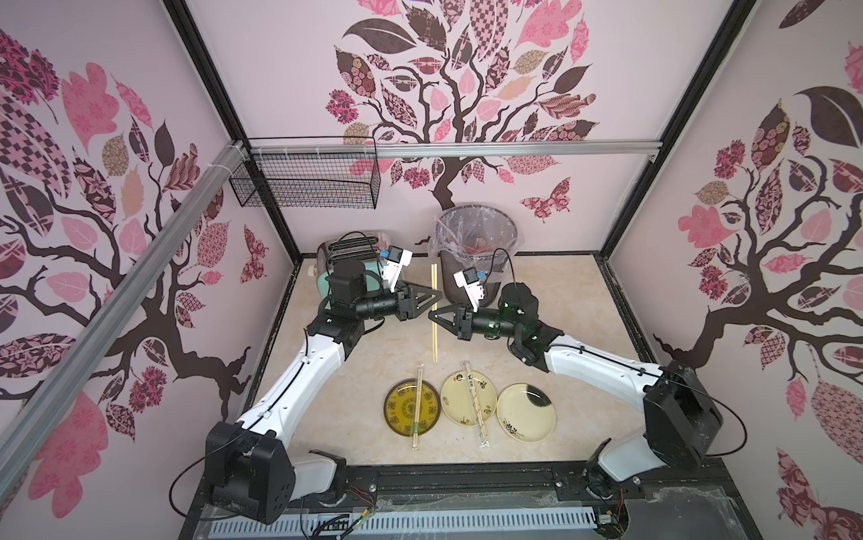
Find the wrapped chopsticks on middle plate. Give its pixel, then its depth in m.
(479, 411), 0.845 m
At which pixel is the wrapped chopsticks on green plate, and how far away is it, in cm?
(420, 370), 91.7 cm
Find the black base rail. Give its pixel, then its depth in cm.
(362, 484), 75.1 cm
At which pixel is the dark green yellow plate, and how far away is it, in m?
(398, 404), 0.875 m
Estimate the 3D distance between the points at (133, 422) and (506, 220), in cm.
95.4
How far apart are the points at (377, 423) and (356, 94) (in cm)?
85.5
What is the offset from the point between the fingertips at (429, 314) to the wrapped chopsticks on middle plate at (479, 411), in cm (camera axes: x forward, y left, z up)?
12.1, -12.8, -26.4
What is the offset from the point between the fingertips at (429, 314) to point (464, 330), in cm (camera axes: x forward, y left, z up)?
-6.1, -7.5, -2.7
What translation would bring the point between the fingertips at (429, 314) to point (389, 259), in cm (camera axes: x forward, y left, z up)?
-7.2, 7.6, 11.5
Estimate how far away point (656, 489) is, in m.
0.754
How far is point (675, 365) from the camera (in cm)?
47.3
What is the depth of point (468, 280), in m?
0.677
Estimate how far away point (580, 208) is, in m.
1.167
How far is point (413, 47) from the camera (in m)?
0.767
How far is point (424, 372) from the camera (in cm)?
92.9
